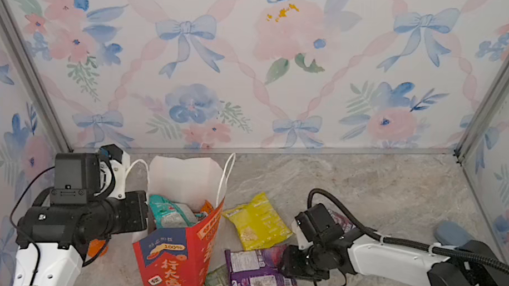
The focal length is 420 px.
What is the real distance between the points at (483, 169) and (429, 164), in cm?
14.7
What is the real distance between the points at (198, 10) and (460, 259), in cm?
75.4
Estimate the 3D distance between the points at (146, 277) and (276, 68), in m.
0.612
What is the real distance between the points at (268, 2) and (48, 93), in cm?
62.1
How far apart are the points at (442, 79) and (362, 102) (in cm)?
20.6
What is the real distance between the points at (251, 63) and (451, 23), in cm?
47.6
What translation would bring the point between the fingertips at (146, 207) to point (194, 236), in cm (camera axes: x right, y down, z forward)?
9.3, 5.4, -1.5
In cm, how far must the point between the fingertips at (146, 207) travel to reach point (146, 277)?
14.9
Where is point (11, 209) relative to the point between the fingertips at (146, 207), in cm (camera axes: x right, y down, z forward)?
-12.9, -0.4, -22.4
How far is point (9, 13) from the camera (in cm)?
92.7
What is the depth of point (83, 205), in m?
0.564
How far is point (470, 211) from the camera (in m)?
1.101
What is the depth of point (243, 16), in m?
0.959
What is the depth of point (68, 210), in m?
0.522
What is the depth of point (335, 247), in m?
0.728
